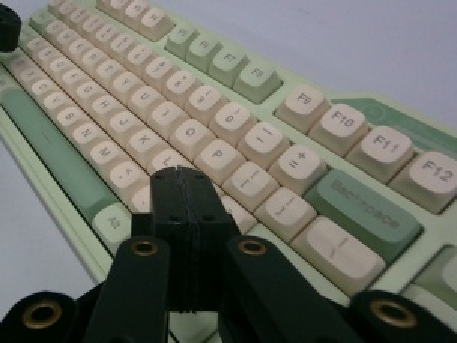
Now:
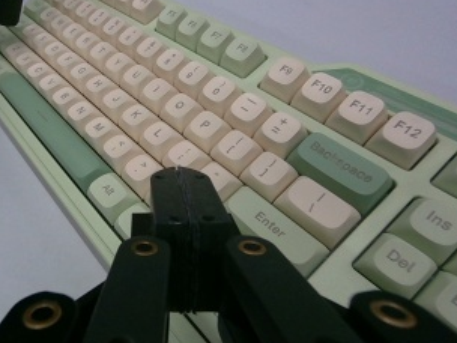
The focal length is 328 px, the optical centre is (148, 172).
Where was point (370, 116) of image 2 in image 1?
[396, 154]
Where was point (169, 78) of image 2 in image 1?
[179, 102]
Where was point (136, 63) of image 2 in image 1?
[144, 84]
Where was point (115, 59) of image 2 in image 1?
[122, 79]
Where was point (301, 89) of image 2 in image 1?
[320, 120]
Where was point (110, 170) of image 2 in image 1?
[117, 200]
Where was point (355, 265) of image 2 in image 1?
hidden
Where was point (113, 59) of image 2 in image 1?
[120, 78]
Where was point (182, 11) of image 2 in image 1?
[194, 30]
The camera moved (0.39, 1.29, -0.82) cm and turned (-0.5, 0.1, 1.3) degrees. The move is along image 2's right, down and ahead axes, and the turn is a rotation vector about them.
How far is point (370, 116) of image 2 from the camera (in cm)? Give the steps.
In image 1: (396, 154)
Lens distortion: small
Corrected for the turn = (396, 154) rotated by (0.5, -0.1, -1.3) degrees = (395, 146)
Disparity in y = 146 - 116 = 30 px
Pixels from centre = 146 - 172 = -26 px
Depth = (focal length × move down - pixels from centre × move ahead) / disparity = (328 × 1.29 - (-26) × (-0.82)) / 30 = (423.12 - 21.32) / 30 = 401.8 / 30 = 13.4 cm
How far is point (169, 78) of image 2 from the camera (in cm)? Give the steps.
In image 1: (179, 102)
Lens distortion: small
Corrected for the turn = (179, 102) rotated by (0.5, -0.1, -1.3) degrees = (177, 98)
Disparity in y = 98 - 78 = 20 px
Pixels from centre = 98 - 172 = -74 px
Depth = (focal length × move down - pixels from centre × move ahead) / disparity = (328 × 1.29 - (-74) × (-0.82)) / 20 = (423.12 - 60.68) / 20 = 362.44 / 20 = 18.1 cm
